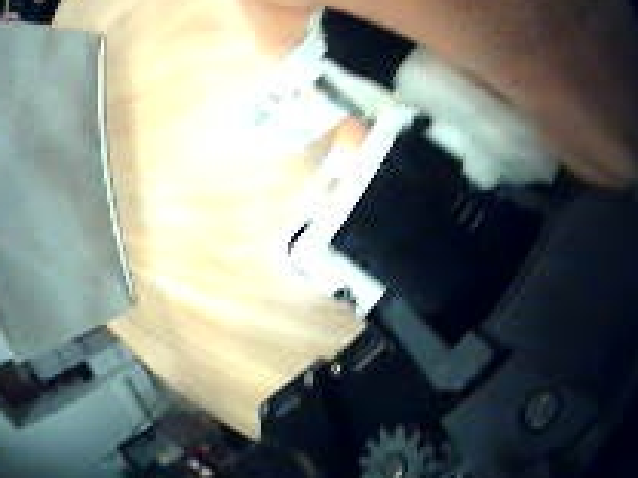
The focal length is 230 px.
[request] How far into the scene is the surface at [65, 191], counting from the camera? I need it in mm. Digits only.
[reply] 124
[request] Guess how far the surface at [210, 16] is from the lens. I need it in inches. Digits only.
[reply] 3.2
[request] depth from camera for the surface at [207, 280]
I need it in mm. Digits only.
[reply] 151
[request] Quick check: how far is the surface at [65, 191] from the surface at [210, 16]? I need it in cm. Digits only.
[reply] 19.4
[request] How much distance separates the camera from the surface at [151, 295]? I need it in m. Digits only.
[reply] 0.199
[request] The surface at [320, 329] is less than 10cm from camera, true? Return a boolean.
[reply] False
